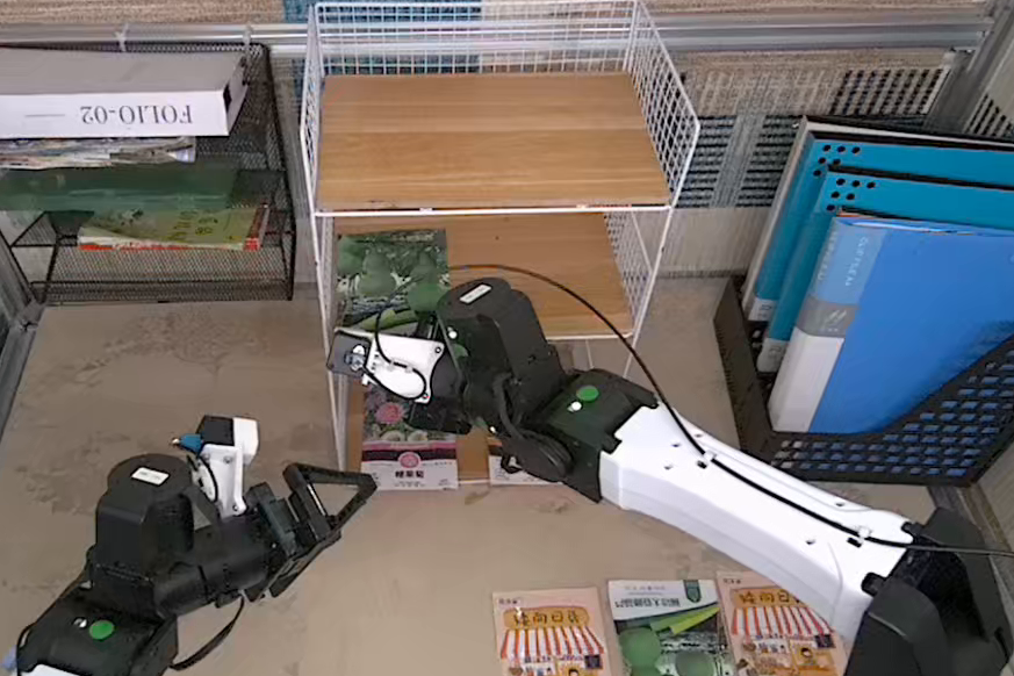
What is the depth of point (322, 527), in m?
0.660
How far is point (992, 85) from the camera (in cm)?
99.4
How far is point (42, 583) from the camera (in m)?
0.955
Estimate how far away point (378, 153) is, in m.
0.762
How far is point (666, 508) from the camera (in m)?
0.563
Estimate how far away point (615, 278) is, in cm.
89.5
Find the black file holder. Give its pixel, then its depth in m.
(940, 440), 0.958 m
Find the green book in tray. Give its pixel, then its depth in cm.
(120, 188), 97.1 cm
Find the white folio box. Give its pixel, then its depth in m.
(205, 88), 0.803 m
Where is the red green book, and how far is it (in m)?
(179, 228), 1.023 m
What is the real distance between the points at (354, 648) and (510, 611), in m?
0.168
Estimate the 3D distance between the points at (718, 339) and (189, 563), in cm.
79.7
